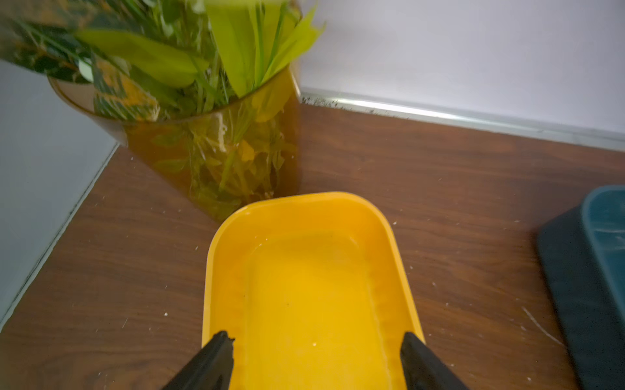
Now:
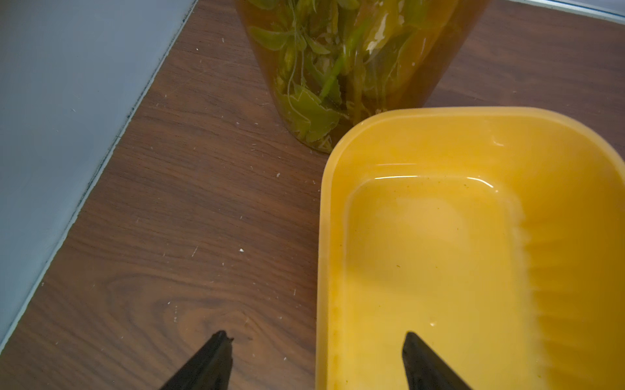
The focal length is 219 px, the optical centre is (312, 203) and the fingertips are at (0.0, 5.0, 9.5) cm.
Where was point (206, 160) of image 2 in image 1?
[136, 244]
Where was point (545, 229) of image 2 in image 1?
[373, 260]
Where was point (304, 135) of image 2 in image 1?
[215, 216]
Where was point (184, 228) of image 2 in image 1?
[115, 304]
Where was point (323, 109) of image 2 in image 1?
[218, 201]
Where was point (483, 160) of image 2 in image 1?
[331, 221]
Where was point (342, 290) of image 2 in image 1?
[244, 331]
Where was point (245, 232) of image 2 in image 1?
[169, 298]
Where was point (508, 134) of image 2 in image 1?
[334, 204]
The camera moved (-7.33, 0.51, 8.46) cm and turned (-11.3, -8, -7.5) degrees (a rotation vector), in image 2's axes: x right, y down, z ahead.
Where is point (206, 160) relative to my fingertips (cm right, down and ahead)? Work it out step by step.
Match in image 1: (136, 244)
Lens distortion: small
Corrected for the turn = (136, 244) rotated by (11.3, 8, 7.5) degrees = (182, 180)
Parallax in x = 182 - 206 = -24 px
Pixels from centre = 182 - 312 = -130 px
Depth = (focal length * move right - pixels from centre * move ahead) / parallax = (219 * (-7.33) - (-130) * 8.46) / (-24) = (-1605.27 - (-1099.8)) / (-24) = -505.47 / (-24) = 21.1 cm
Right of the camera ~ -10.3 cm
Down from the camera ~ -3.9 cm
From the fingertips = (right, down, depth) - fingertips = (-10.3, -3.9, 21.1) - (0.0, 5.0, 9.5) = (-10.3, -8.9, 11.6) cm
Between the fingers? no
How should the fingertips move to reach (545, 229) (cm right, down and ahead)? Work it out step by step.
Match in image 1: (373, 260)
Lens distortion: small
Corrected for the turn = (373, 260) rotated by (11.3, 8, 7.5) degrees = (399, 227)
Parallax in x = 399 - 545 = -146 px
Pixels from centre = 399 - 312 = 87 px
Depth = (focal length * move right - pixels from centre * move ahead) / parallax = (219 * (-7.33) - 87 * 8.46) / (-146) = (-1605.27 - 736.02) / (-146) = -2341.29 / (-146) = 16.0 cm
Right of the camera = (x - centre x) * depth / focal length = (545 - 312) * 16.0 / 219 = 17.0 cm
Down from the camera = (y - centre y) * depth / focal length = (229 - 203) * 16.0 / 219 = 1.9 cm
From the fingertips = (right, down, depth) - fingertips = (17.0, 1.9, 16.0) - (0.0, 5.0, 9.5) = (17.0, -3.1, 6.5) cm
Between the fingers? no
